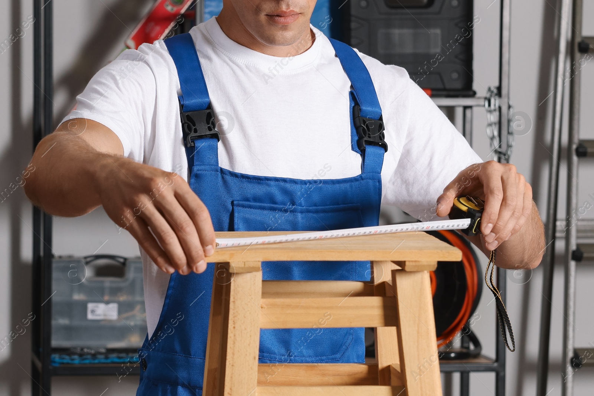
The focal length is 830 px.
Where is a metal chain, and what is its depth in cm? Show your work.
Position in the image: (495, 125)
Edge pixels: (490, 87), (504, 161)
Size in the image = √((504 − 490)² + (161 − 87)²) = 75 px
Real size ≈ 16.0 cm
Distance = focal length × real size ÷ size in the image = 830 × 16.0 ÷ 75 = 177.1 cm
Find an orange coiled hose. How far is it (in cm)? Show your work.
Position in the image: (470, 287)
Edge pixels: (450, 341), (463, 237)
Size in the image = √((463 − 450)² + (341 − 237)²) = 105 px
Real size ≈ 21.7 cm
Distance = focal length × real size ÷ size in the image = 830 × 21.7 ÷ 105 = 171.5 cm
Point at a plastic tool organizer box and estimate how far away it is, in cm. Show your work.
Position in the image: (97, 303)
Edge pixels: (53, 272), (145, 335)
Size in the image = √((145 − 53)² + (335 − 272)²) = 112 px
Real size ≈ 23.3 cm
Distance = focal length × real size ÷ size in the image = 830 × 23.3 ÷ 112 = 172.7 cm
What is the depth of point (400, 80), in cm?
125.3
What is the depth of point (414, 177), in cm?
124.8
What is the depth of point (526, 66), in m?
1.92
